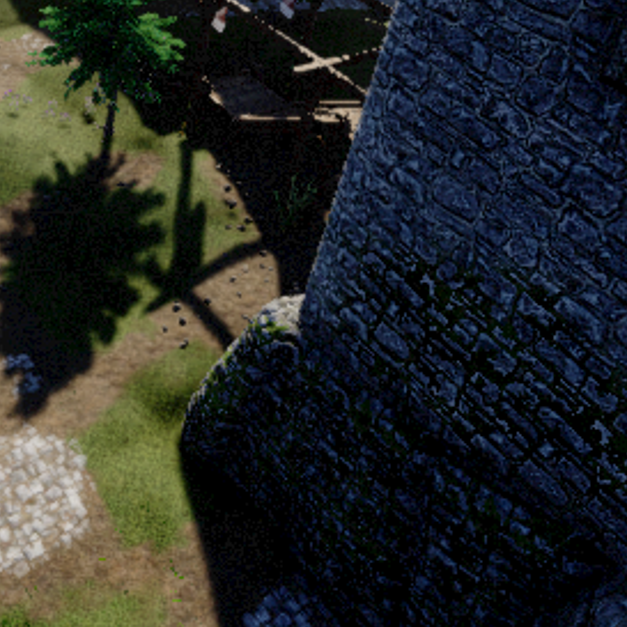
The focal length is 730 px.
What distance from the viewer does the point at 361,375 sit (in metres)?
16.2

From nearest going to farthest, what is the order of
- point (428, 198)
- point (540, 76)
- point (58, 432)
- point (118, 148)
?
point (540, 76) → point (428, 198) → point (58, 432) → point (118, 148)

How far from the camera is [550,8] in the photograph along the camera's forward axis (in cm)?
1004

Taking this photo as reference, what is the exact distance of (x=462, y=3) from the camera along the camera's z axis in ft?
35.8

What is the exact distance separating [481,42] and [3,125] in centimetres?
2326

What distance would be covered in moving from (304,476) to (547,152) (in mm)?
9913

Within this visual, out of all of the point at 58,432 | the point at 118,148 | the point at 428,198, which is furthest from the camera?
the point at 118,148

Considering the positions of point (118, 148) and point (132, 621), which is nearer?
point (132, 621)

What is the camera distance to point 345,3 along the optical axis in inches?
1578

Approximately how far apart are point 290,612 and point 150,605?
3153 mm

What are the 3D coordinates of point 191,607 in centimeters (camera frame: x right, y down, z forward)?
(-285, 637, 1728)

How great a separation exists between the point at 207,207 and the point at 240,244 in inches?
82.8

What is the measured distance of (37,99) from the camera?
3022 centimetres

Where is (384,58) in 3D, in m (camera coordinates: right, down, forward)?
(1.19, -4.45, 12.46)

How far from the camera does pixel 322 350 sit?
16.8 m

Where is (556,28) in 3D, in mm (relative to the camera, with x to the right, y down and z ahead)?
(3263, -3935, 10097)

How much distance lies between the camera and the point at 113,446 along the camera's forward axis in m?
20.0

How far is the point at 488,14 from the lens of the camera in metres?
10.7

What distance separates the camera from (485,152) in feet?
38.4

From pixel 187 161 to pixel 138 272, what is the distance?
616 cm

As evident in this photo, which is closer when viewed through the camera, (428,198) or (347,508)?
(428,198)

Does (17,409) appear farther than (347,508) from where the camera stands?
Yes

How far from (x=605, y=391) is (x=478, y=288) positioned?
239 centimetres
